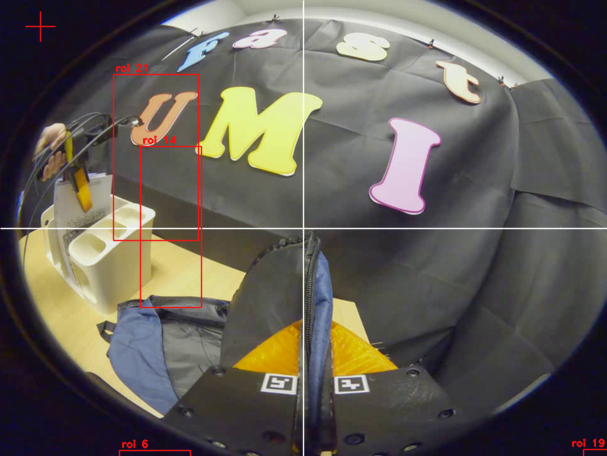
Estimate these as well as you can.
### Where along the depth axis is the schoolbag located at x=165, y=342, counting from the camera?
247 mm.

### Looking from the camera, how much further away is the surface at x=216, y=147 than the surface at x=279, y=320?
442 mm.

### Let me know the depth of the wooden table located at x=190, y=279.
506 mm.

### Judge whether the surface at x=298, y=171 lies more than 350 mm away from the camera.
Yes.

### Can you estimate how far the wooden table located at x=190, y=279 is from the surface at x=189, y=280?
11 mm.

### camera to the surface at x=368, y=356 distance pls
82 mm.

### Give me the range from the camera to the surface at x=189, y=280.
495 mm.

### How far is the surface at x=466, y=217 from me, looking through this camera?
488 mm.

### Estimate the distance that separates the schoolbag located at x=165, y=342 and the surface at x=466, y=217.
822 mm.

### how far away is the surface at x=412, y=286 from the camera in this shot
555 mm.

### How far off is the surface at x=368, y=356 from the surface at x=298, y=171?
540 mm.

